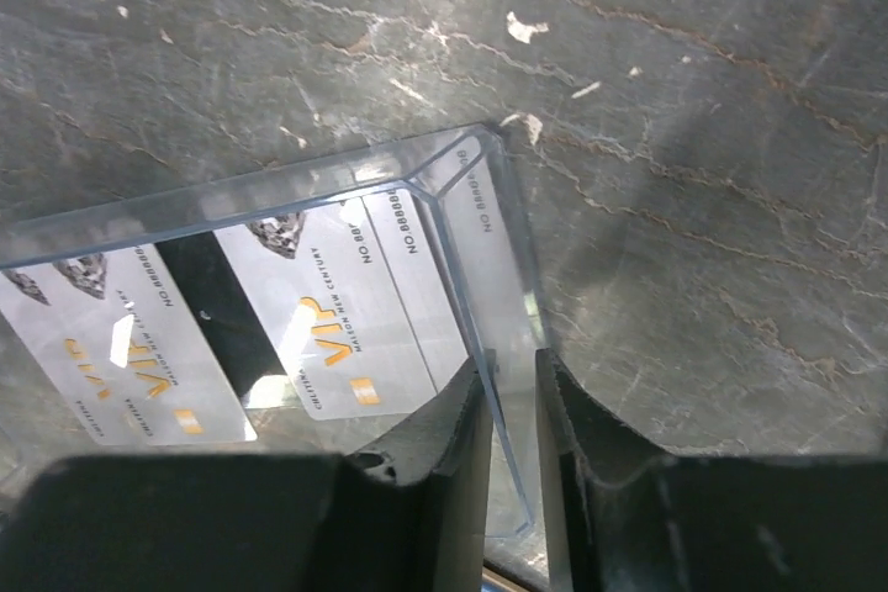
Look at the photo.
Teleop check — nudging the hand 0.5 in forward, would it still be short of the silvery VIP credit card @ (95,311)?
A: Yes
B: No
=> A: Yes
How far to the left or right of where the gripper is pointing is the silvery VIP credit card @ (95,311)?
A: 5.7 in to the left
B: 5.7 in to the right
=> A: 5.7 in to the left
